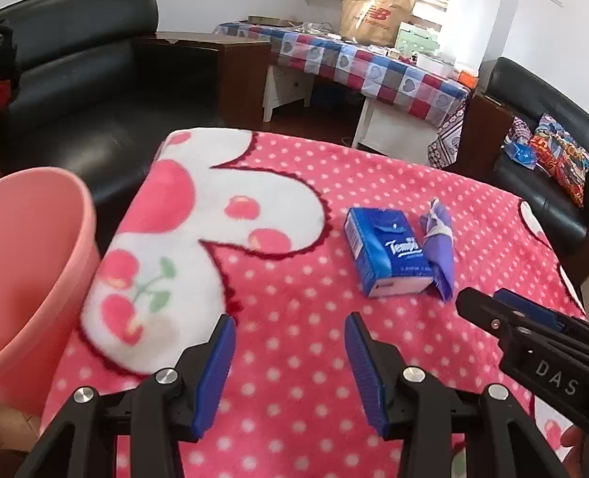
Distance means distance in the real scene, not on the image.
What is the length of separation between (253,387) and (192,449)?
0.051 meters

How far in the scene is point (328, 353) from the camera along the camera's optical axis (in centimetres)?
17.2

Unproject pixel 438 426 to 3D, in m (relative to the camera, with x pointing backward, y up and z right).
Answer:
(-0.053, -0.045, 0.035)

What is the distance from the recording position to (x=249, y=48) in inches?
24.77

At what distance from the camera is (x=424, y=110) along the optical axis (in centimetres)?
101.9

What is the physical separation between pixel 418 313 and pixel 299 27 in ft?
5.305

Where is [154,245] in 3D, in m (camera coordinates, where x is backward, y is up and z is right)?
(-0.200, -0.004, -0.104)

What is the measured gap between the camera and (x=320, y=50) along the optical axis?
3.607ft

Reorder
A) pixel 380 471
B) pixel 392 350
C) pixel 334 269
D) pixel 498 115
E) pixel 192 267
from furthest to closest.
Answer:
pixel 498 115 → pixel 334 269 → pixel 192 267 → pixel 380 471 → pixel 392 350

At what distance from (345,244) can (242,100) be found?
0.648 metres

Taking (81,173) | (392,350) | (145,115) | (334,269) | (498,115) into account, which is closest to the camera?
(392,350)

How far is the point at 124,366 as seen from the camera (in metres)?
0.135

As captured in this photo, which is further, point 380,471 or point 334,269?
point 334,269

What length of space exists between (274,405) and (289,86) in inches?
65.88

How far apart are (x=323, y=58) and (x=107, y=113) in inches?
36.01

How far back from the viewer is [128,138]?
58.1cm

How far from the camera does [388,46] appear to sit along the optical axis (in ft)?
4.067

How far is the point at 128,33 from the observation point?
721 millimetres

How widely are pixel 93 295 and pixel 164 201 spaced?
4.11 inches

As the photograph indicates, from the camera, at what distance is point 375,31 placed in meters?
1.205

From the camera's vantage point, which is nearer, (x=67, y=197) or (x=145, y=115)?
(x=67, y=197)

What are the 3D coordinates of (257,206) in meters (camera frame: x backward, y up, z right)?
(-0.252, 0.028, -0.032)

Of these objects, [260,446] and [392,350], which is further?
[260,446]
